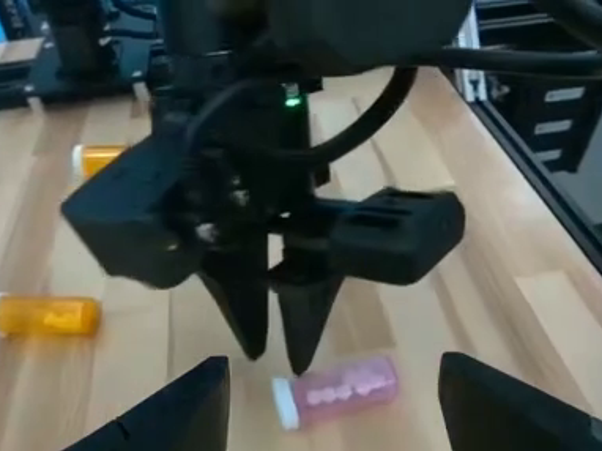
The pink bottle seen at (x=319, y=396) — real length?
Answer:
67 mm
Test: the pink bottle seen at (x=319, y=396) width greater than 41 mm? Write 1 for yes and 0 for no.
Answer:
0
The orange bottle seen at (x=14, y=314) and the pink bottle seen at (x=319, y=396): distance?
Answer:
190 mm
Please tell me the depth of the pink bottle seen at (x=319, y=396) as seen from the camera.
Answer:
276 mm
